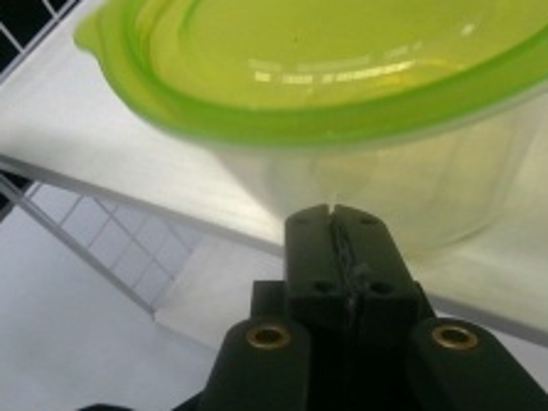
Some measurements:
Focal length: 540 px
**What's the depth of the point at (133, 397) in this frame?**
~36 cm

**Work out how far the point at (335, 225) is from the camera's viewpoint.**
~10 cm

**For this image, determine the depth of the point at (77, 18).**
~26 cm

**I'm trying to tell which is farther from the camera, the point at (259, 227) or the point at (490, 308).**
the point at (259, 227)

